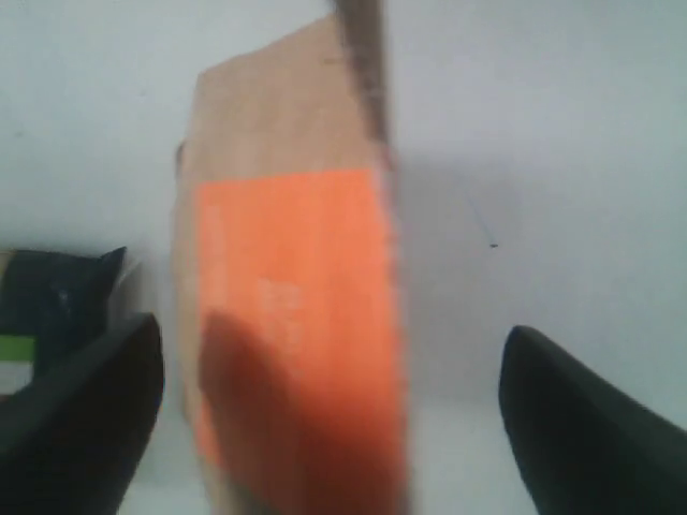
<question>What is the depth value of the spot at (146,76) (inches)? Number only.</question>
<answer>9.2</answer>
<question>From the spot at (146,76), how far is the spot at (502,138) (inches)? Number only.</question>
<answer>6.7</answer>
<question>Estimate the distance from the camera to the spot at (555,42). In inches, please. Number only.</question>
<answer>10.8</answer>
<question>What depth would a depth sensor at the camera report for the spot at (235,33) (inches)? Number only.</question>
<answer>9.6</answer>
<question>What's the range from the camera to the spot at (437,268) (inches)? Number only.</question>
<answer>10.0</answer>
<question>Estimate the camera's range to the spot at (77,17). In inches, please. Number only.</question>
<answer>9.1</answer>
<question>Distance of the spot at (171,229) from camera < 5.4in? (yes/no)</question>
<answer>No</answer>
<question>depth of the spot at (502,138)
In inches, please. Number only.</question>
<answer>10.4</answer>
